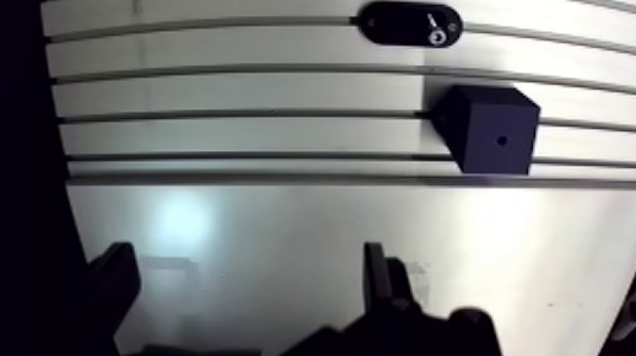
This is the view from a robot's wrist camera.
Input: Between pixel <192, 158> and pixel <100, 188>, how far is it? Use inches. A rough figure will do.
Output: I get 5 in.
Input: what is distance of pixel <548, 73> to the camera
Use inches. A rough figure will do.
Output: Close to 19 in.
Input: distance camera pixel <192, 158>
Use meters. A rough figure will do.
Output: Its depth is about 0.53 m.
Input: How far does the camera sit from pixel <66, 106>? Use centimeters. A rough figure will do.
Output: That's 50 cm.
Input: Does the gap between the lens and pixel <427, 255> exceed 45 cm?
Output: Yes.
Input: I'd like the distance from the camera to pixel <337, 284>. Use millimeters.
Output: Roughly 594 mm from the viewpoint.
